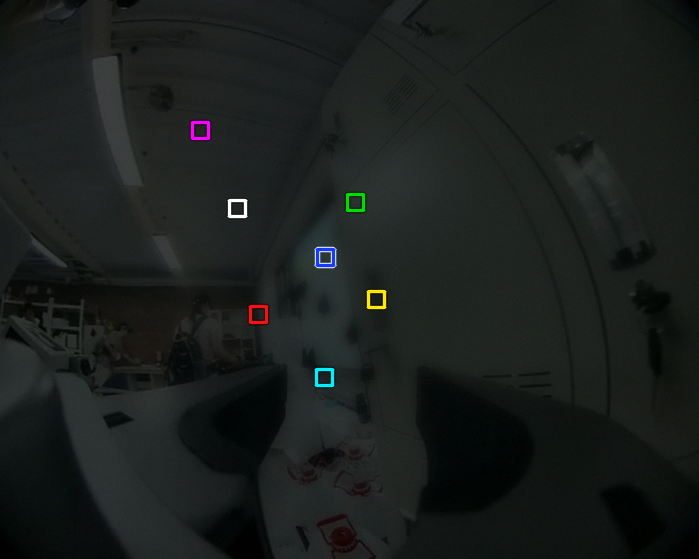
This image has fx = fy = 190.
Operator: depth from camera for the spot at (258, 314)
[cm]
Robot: 392 centimetres
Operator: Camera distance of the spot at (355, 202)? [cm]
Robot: 35 centimetres
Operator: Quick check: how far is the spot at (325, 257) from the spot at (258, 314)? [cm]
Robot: 274 centimetres
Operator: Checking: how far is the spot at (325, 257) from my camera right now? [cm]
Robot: 205 centimetres
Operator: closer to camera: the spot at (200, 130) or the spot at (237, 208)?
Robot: the spot at (200, 130)
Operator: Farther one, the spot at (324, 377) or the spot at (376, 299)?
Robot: the spot at (324, 377)
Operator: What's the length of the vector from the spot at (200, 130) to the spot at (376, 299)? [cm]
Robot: 210 centimetres
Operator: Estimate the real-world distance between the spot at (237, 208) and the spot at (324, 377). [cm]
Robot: 246 centimetres
